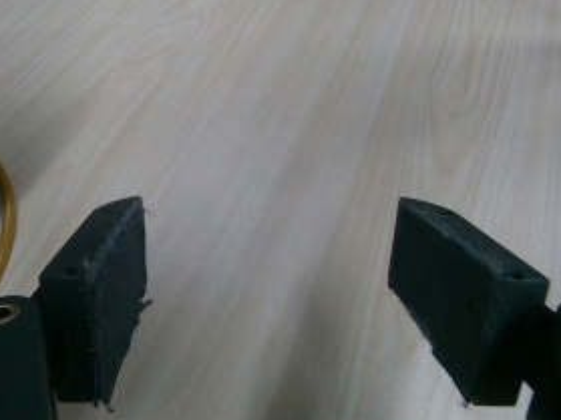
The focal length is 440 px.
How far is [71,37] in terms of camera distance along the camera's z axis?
264 mm

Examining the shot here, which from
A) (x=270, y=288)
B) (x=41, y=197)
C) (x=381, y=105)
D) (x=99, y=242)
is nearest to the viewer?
(x=99, y=242)

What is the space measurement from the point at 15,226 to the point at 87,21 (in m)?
0.162

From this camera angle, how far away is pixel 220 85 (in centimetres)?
23.7

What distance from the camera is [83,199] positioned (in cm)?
19.2

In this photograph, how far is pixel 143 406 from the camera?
14.4cm

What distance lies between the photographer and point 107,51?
25.6cm

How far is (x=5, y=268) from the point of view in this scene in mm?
172

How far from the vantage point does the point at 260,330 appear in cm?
16.1

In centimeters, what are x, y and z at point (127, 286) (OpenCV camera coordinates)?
(-3.2, 1.6, 8.9)

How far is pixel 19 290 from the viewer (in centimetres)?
16.7

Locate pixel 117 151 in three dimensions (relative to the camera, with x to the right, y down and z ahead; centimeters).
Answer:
(-8.1, -2.9, 20.9)

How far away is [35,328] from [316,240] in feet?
0.431

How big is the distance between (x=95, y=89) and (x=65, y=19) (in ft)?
0.272

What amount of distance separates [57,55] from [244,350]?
0.216m

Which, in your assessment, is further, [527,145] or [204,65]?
[204,65]

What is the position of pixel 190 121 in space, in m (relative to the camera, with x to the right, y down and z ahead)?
(-0.047, -0.046, 0.222)

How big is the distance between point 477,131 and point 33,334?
0.211 metres

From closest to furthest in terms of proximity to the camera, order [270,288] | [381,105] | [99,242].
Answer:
[99,242]
[270,288]
[381,105]

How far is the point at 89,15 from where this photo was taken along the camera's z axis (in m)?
0.279

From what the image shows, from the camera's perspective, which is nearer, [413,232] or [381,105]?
[413,232]

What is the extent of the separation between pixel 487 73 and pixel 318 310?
16.4cm

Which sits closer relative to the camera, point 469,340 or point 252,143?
point 469,340
